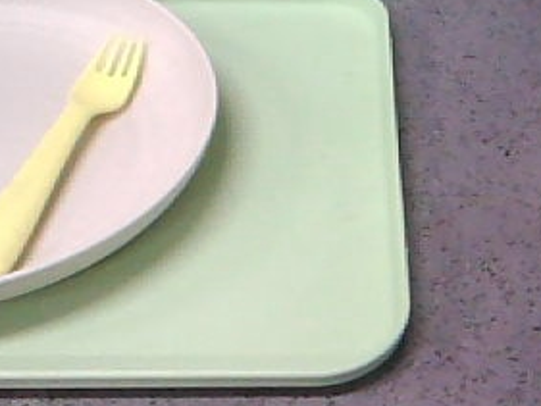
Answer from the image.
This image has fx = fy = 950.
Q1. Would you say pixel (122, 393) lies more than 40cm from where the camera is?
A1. No

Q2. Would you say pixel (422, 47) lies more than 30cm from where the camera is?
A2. Yes

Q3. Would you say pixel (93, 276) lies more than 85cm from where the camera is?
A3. No

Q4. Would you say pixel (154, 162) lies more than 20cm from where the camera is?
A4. Yes

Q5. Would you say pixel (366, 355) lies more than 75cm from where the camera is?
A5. No

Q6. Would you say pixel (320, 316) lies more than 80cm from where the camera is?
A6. No

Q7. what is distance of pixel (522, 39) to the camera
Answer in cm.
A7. 48.5cm

